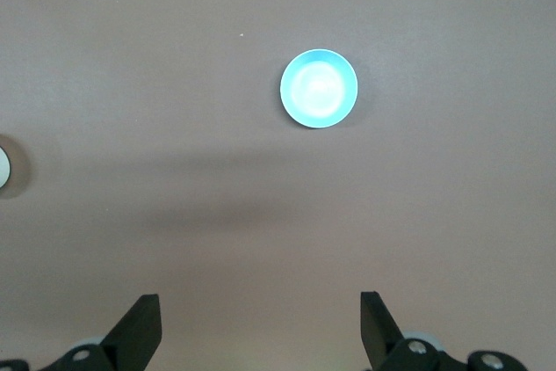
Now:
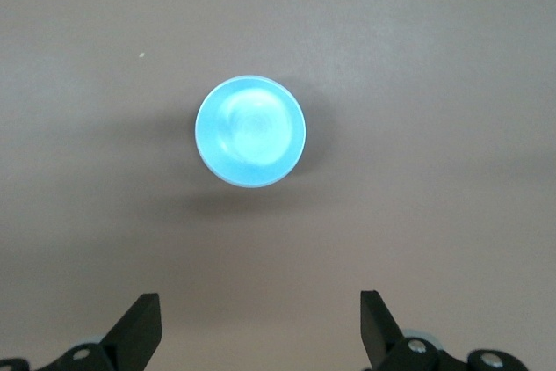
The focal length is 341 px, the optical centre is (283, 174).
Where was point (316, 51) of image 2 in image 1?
[365, 36]
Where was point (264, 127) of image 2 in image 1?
[325, 89]
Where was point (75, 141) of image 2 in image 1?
[186, 95]
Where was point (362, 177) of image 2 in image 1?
[394, 130]
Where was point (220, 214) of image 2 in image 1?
[286, 154]
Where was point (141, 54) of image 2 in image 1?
[241, 34]
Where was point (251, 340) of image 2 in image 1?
[302, 257]
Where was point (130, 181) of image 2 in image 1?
[223, 126]
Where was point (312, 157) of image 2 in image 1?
[357, 114]
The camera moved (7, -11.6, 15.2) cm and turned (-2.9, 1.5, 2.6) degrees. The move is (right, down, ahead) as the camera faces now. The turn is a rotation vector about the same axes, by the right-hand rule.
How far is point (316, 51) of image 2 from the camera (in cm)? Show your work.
In image 1: (365, 36)
Lens distortion: small
Corrected for the turn = (365, 36) rotated by (2.9, -1.5, -2.6) degrees = (351, 13)
Parallax in y = 13 − 51 = -38 px
Pixels from centre = 13 − 174 = -161 px
Depth = (focal length × move down − pixels from centre × move ahead) / parallax = (341 × (-11.6) − (-161) × 15.2) / (-38) = (-3955.6 − (-2447.2)) / (-38) = -1508.4 / (-38) = 39.7 cm
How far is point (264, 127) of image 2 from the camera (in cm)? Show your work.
In image 1: (325, 89)
Lens distortion: small
Corrected for the turn = (325, 89) rotated by (2.9, -1.5, -2.6) degrees = (312, 69)
Parallax in y = 69 − 127 = -58 px
Pixels from centre = 69 − 174 = -105 px
Depth = (focal length × move down − pixels from centre × move ahead) / parallax = (341 × (-11.6) − (-105) × 15.2) / (-58) = (-3955.6 − (-1596)) / (-58) = -2359.6 / (-58) = 40.7 cm
